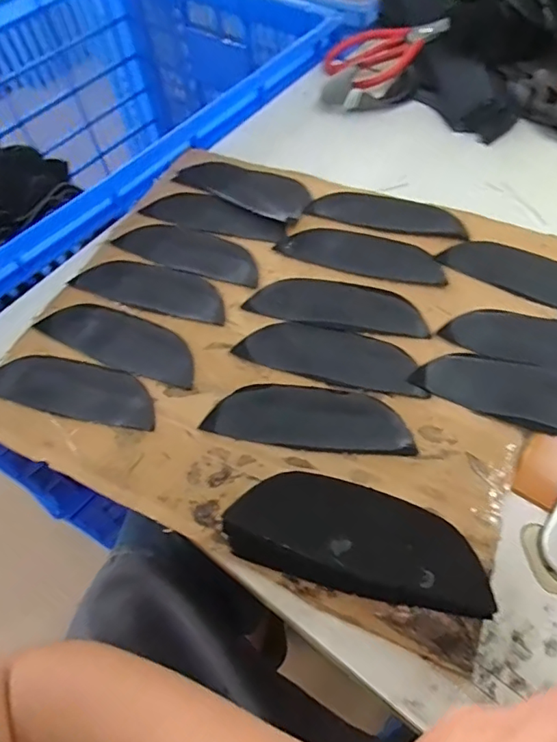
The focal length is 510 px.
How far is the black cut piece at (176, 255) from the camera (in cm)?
46.8
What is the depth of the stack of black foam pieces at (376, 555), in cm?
30.4
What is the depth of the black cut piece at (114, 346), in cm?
41.6
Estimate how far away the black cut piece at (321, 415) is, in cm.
37.1
